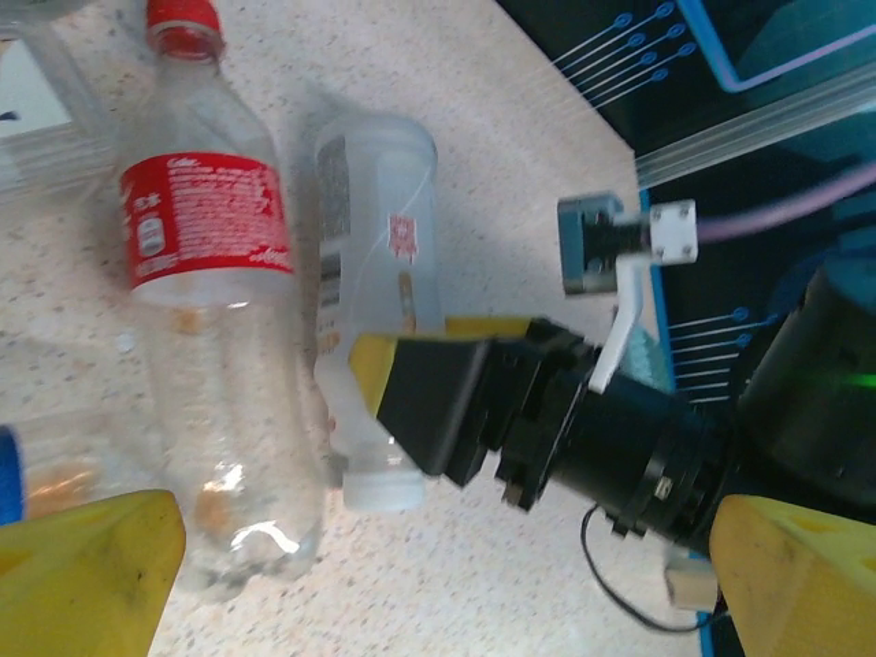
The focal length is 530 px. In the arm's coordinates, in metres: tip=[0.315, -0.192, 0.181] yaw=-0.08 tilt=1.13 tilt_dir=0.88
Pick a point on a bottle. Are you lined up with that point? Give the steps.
Bottle: at (214, 288)
Spot straight below the gripper: (94, 519)
Error right in the picture: about 0.005 m
Error up in the picture: about 0.081 m
Picture right, in the arm's axes = (cos(yaw), sin(yaw)) = (cos(-0.08), sin(-0.08)) = (0.997, -0.080)
Picture up, in the arm's axes = (-sin(yaw), cos(yaw)) = (0.080, 0.997)
Move = error right * picture right + error up * picture up = 0.005 * (0.997, -0.080) + 0.081 * (0.080, 0.997) = (0.011, 0.080) m
Goal = tip + move = (0.315, -0.192) + (0.011, 0.080) = (0.326, -0.112) m
Distance to move = sqrt(0.011^2 + 0.080^2) = 0.081 m
Lined up (within 0.02 m)? 0.081 >= 0.02, so no
